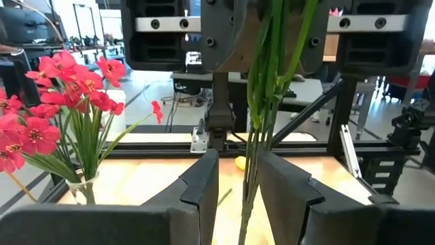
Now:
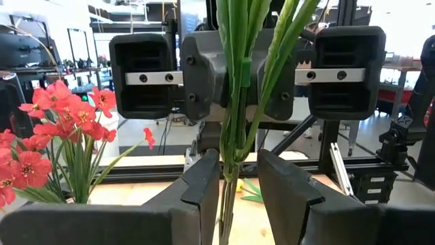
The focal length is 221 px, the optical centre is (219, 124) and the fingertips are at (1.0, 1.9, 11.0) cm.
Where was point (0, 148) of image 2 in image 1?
[8, 113]
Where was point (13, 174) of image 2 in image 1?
[21, 139]
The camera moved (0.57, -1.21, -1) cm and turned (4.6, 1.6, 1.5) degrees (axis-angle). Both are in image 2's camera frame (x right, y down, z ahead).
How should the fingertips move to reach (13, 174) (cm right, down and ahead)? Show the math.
In image 1: (21, 139)
Lens distortion: small
With the camera's turn undone = (21, 139) rotated by (-4.6, -1.6, -1.5) degrees = (8, 163)
Shift in y = 163 - 174 = -11 px
Pixels from centre = 163 - 124 = 39 px
Depth = (focal length × move down - pixels from centre × move ahead) / shift = (221 × (-1.21) - 39 × (-1)) / (-11) = (-267.41 - (-39)) / (-11) = -228.41 / (-11) = 20.8 cm
Right of the camera ≈ -19.7 cm
Down from the camera ≈ 4.7 cm
From the fingertips = (right, down, depth) - fingertips = (-19.7, 4.7, 20.8) - (1.0, 1.9, 11.0) = (-20.7, 2.8, 9.8) cm
If I closed now, would that point be between the fingertips? no
